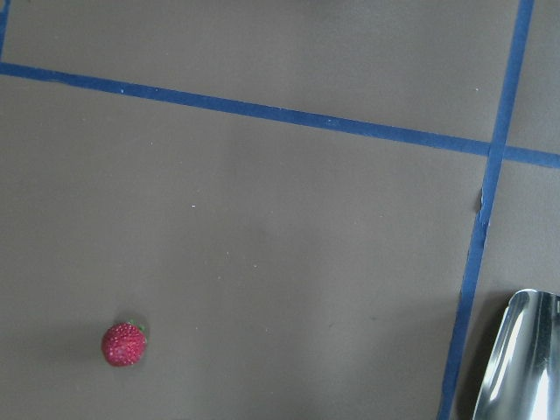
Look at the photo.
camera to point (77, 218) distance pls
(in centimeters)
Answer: Point (77, 218) sits about 32.2 centimeters away.
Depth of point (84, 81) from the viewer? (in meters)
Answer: 0.320 meters from the camera.
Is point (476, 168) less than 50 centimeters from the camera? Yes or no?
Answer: yes
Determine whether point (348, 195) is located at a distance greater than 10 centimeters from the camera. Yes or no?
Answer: yes
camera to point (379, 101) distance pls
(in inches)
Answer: Estimated at 11.7 inches.
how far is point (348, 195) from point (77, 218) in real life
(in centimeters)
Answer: Close to 21.4 centimeters.
